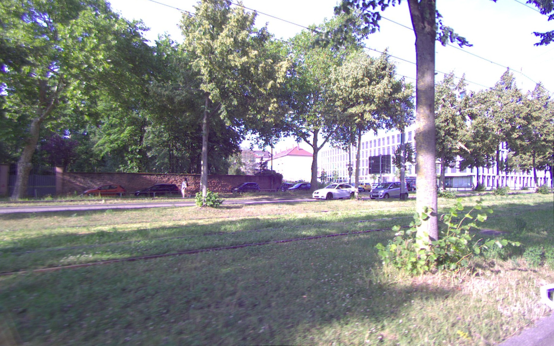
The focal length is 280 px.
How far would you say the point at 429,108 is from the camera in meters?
3.89

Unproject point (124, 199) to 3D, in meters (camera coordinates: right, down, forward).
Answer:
(-10.33, 1.57, 18.93)

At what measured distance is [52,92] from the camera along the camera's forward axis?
20545mm

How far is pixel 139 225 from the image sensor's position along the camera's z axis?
8.12 metres

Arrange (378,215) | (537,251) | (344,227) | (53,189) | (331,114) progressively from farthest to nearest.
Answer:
1. (53,189)
2. (331,114)
3. (378,215)
4. (344,227)
5. (537,251)

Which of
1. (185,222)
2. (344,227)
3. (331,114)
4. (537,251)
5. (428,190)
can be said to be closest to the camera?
(428,190)

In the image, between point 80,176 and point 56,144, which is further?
point 56,144

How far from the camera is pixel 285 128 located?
101 ft

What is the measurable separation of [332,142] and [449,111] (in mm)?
22314

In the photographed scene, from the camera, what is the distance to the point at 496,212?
41.3ft

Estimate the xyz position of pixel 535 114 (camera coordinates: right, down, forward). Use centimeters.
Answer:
(2401, -551, 2664)

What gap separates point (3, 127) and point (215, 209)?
651 inches

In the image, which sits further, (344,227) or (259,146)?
(259,146)

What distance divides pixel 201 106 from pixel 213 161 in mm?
29300

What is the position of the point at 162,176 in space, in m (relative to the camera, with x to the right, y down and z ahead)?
(-14.07, 0.15, 34.09)

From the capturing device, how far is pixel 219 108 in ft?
43.9

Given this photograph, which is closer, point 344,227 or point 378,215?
point 344,227

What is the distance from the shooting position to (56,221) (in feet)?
30.1

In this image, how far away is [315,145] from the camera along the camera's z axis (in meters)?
33.4

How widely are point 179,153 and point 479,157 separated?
47313mm

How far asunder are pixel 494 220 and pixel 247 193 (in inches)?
797

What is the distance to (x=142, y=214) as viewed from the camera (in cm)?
1097

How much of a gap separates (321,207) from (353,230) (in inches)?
263
